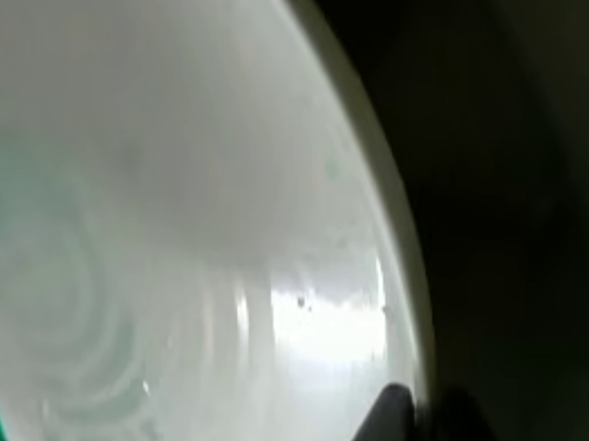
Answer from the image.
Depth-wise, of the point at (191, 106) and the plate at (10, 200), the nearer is the point at (191, 106).
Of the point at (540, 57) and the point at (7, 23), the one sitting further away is the point at (7, 23).
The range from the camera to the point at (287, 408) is 13.2 centimetres.
